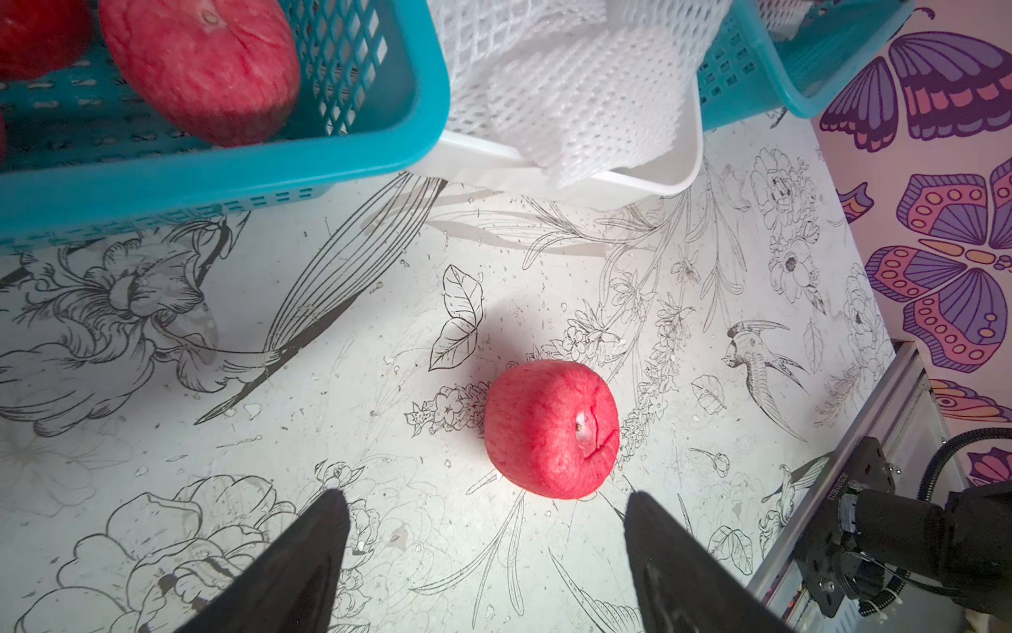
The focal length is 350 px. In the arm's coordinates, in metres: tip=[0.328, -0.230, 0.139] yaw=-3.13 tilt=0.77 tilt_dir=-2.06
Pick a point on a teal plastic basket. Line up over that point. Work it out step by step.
Teal plastic basket: at (100, 170)
Going straight down, the gripper lands at: (399, 441)
Gap right in the image ≈ -0.097 m
Gap up in the image ≈ 0.081 m
Image right, in the arm's axes = (cos(yaw), sin(yaw)) = (cos(-3.13), sin(-3.13)) = (-1.000, -0.012)
Image up, in the arm's axes = (-sin(yaw), cos(yaw)) = (0.012, -1.000)
Move = gap right * image right + gap up * image up = -0.097 * (-1.000, -0.012) + 0.081 * (0.012, -1.000) = (0.098, -0.080) m
Goal = tip + move = (0.328, -0.230) + (0.098, -0.080) = (0.426, -0.310) m
Distance to move = sqrt(0.098^2 + (-0.080)^2) = 0.127 m
Lined up before the move (within 0.02 m)? 0.127 >= 0.02, so no
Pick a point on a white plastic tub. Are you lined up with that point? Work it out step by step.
White plastic tub: at (465, 159)
Going straight down, the gripper lands at: (399, 441)
Gap right in the image ≈ 0.021 m
Gap up in the image ≈ 0.146 m
Image right, in the arm's axes = (cos(yaw), sin(yaw)) = (cos(-3.13), sin(-3.13)) = (-1.000, -0.012)
Image up, in the arm's axes = (-sin(yaw), cos(yaw)) = (0.012, -1.000)
Move = gap right * image right + gap up * image up = 0.021 * (-1.000, -0.012) + 0.146 * (0.012, -1.000) = (-0.019, -0.146) m
Goal = tip + move = (0.328, -0.230) + (-0.019, -0.146) = (0.309, -0.376) m
Distance to move = sqrt((-0.019)^2 + (-0.146)^2) = 0.147 m
Lined up (within 0.02 m)? 0.147 >= 0.02, so no
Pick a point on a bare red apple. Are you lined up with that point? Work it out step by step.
Bare red apple: at (205, 56)
Going straight down, the gripper lands at: (399, 441)
Gap right in the image ≈ -0.092 m
Gap up in the image ≈ 0.148 m
Image right, in the arm's axes = (cos(yaw), sin(yaw)) = (cos(-3.13), sin(-3.13)) = (-1.000, -0.012)
Image up, in the arm's axes = (-sin(yaw), cos(yaw)) = (0.012, -1.000)
Move = gap right * image right + gap up * image up = -0.092 * (-1.000, -0.012) + 0.148 * (0.012, -1.000) = (0.094, -0.147) m
Goal = tip + move = (0.328, -0.230) + (0.094, -0.147) = (0.422, -0.377) m
Distance to move = sqrt(0.094^2 + (-0.147)^2) = 0.174 m
Lined up (within 0.02 m)? 0.174 >= 0.02, so no
